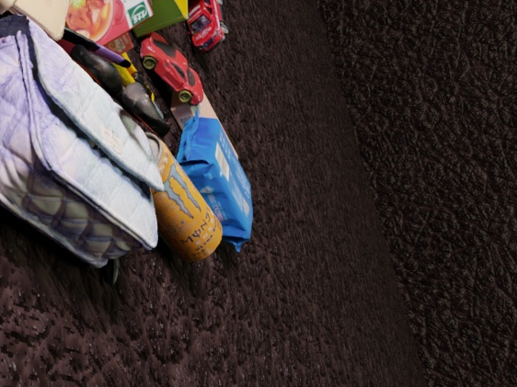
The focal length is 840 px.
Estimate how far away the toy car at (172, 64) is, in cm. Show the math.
Edges: (142, 40), (203, 99)
Real size ≈ 10.1 cm
Apparent size = √((203 - 142)² + (99 - 40)²) = 85 px
Depth = focal length · real size / apparent size = 840 · 10.1 / 85 = 99.8 cm
